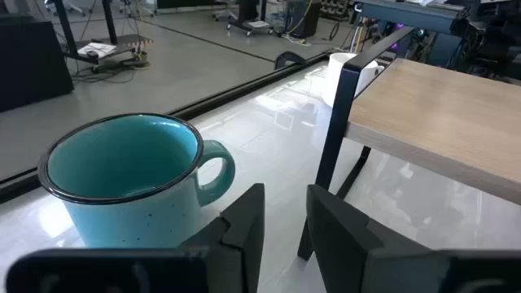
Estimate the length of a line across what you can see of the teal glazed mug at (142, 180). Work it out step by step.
Real size ≈ 14.6 cm
Endpoints: (40, 180), (232, 180)
Size in the image = 232 − 40 = 192 px
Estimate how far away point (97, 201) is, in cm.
15.1
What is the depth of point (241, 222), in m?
0.071
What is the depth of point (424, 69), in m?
0.240
